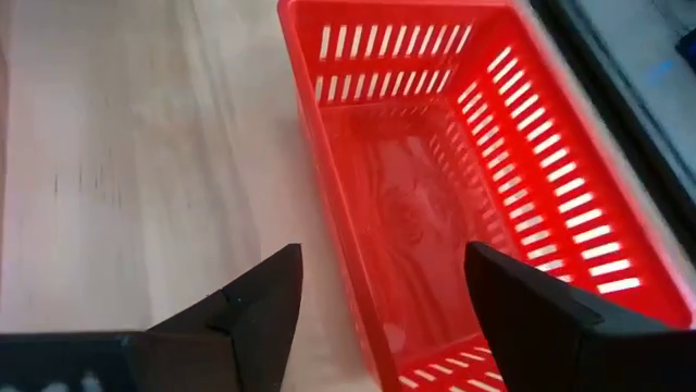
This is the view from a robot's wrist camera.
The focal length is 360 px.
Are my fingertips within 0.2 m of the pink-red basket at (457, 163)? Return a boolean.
True

